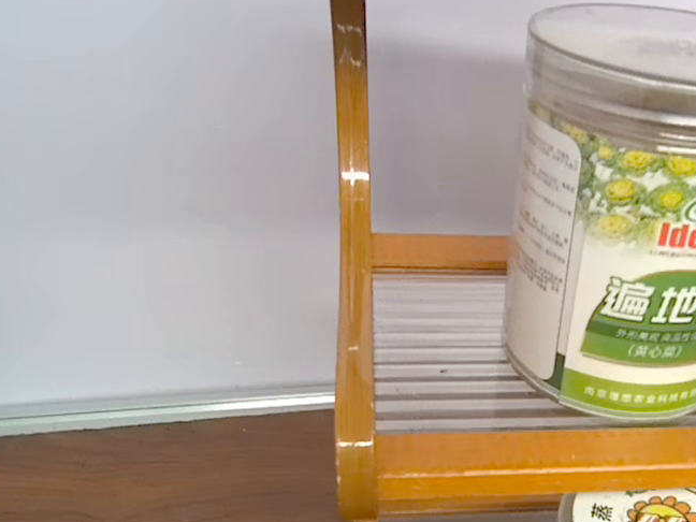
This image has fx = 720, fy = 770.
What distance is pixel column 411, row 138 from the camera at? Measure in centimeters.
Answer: 45.1 centimeters
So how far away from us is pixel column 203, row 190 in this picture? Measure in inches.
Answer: 18.3 inches
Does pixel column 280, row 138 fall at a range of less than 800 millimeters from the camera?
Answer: yes
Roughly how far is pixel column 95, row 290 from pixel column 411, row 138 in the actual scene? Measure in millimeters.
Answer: 213 millimeters
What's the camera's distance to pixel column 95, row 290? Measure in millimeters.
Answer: 493 millimeters
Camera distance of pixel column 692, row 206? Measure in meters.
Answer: 0.186 meters
